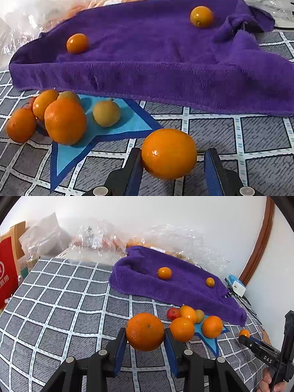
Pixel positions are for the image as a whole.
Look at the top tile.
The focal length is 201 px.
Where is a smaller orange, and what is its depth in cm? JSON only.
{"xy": [169, 154], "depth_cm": 10.5}
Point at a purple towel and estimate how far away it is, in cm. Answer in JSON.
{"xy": [157, 64], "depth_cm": 16.6}
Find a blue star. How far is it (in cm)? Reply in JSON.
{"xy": [108, 131], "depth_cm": 17.1}
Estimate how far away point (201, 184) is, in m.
0.12
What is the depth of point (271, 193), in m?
0.11
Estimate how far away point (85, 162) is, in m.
0.15
